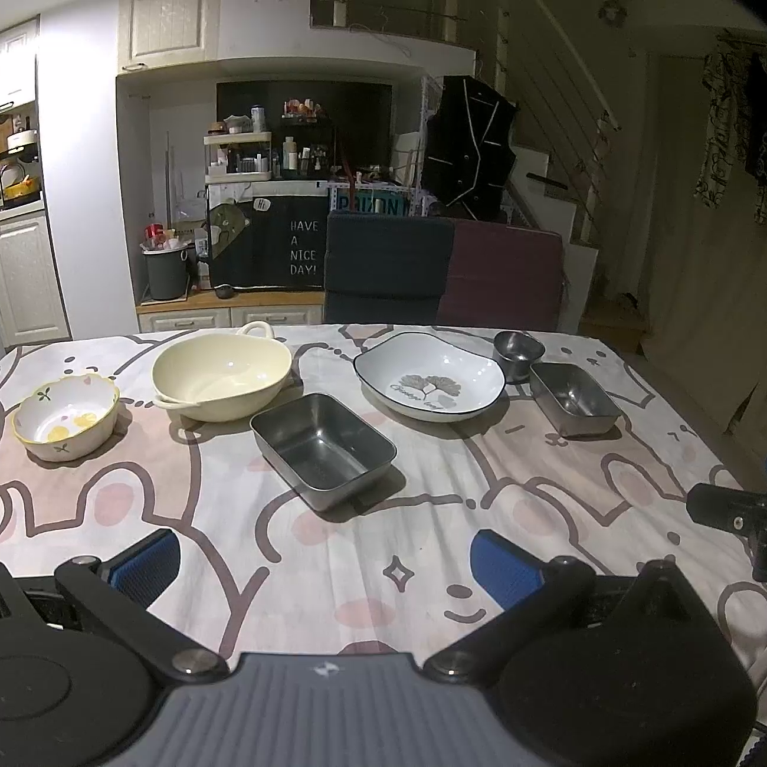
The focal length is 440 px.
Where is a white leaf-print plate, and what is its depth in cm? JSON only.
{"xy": [429, 375], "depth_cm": 63.5}
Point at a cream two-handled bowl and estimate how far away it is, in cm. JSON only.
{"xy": [220, 375], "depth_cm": 61.7}
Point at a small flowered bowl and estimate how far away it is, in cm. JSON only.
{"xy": [65, 420], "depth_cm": 52.0}
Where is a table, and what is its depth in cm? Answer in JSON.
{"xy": [232, 531], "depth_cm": 40.2}
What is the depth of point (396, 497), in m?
0.447
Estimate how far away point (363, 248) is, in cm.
125.3
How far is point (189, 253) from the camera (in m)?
2.209
